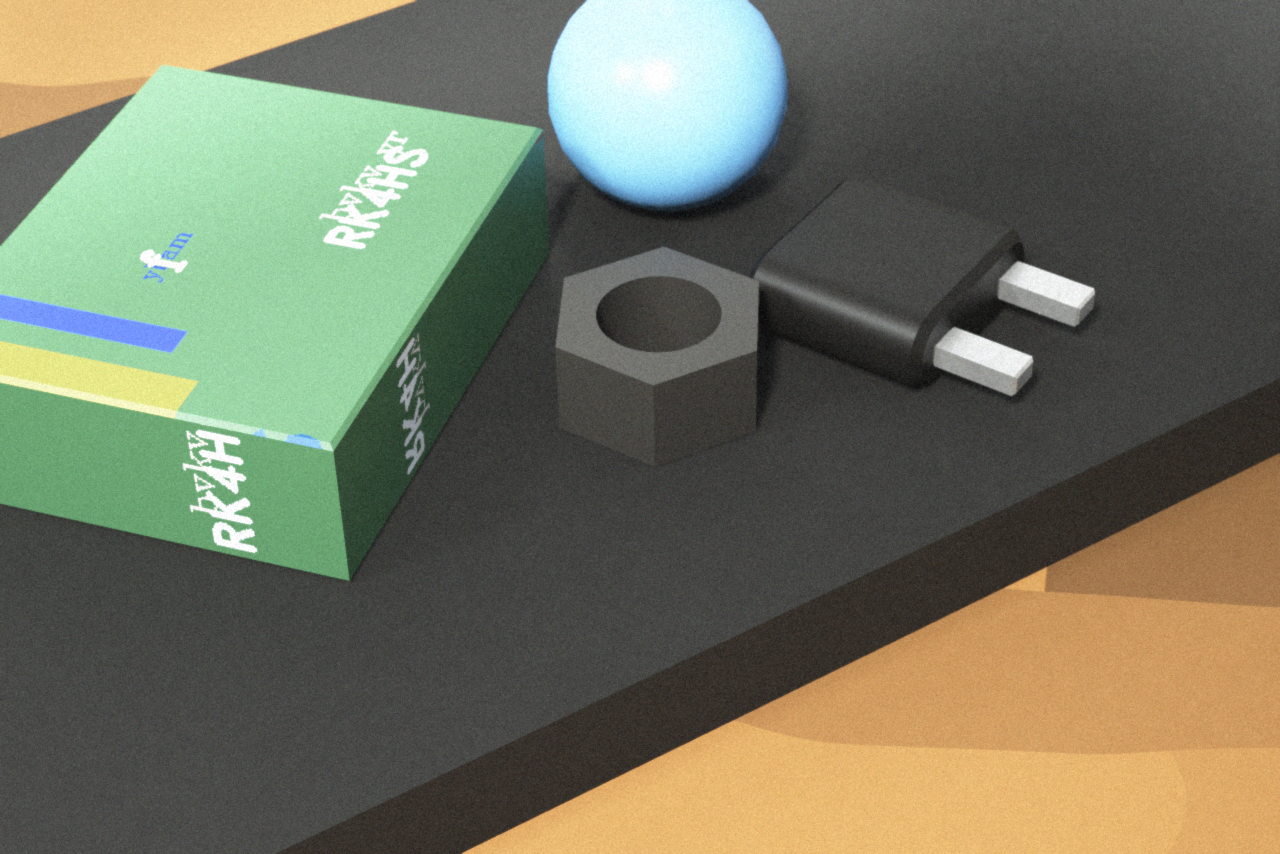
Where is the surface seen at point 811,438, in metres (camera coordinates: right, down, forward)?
(0.028, 0.002, 0.414)

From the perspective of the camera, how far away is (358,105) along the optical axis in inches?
17.41

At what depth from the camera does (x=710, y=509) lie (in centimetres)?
40.1

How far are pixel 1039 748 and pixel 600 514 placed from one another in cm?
7.7

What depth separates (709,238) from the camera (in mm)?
457

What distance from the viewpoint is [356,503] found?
1.263 feet

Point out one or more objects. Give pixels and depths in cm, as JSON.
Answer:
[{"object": "plug", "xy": [906, 287], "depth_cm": 41.9}, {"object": "nut", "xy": [658, 387], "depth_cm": 39.9}]

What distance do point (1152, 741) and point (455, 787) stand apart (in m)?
0.106

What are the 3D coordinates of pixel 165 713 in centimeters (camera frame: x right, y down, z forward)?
(-6.9, 4.1, 36.9)

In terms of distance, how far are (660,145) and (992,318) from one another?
64 millimetres

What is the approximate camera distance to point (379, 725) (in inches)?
14.41

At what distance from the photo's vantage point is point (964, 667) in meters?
0.398

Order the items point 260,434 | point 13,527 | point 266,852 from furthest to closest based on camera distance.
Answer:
point 13,527 > point 260,434 > point 266,852

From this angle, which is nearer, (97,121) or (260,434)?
(260,434)

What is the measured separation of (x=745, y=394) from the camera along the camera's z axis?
409 millimetres

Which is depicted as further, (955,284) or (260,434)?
(955,284)

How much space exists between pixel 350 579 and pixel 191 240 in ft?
0.211

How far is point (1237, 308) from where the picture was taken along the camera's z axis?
0.438 meters
